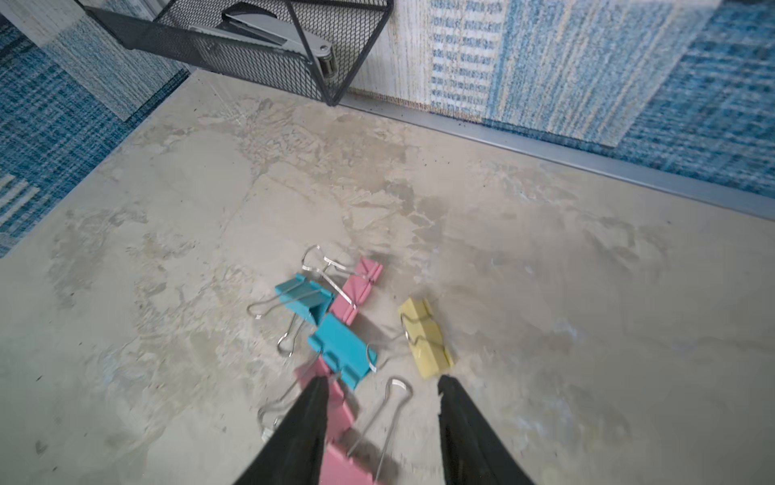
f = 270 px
Say whether the yellow clip seen at x=421, y=327 is less than 0.056 m from the pincer tips. (Y/N) N
sideways move needed to align with the pink binder clip seen at x=359, y=283? Round it. left 0.02 m
How far must you still advance to be level with the pink binder clip seen at x=359, y=283? Round it. approx. 0.13 m
